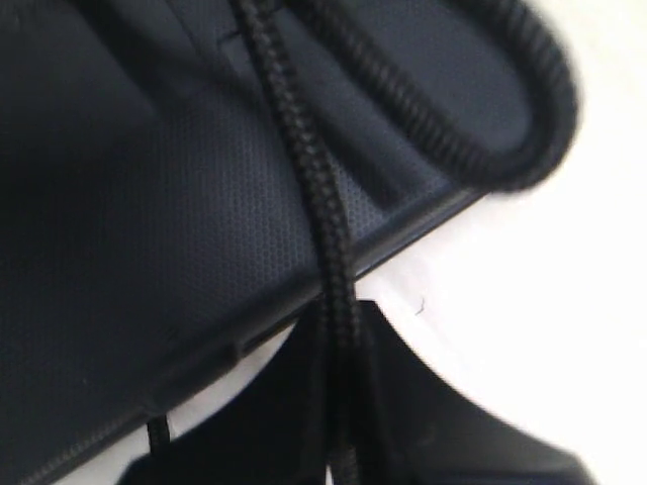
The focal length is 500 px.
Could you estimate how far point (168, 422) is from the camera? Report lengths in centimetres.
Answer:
The camera is 18.4cm from point (168, 422).
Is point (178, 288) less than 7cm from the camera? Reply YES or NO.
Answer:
NO
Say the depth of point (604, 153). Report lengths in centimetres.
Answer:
Depth: 21.0cm.
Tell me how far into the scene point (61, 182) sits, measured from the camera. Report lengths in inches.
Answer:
It's roughly 5.3in from the lens.
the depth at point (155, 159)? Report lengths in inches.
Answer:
Approximately 5.4in.
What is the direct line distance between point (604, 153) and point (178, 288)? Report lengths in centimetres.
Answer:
It comes to 18.0cm.
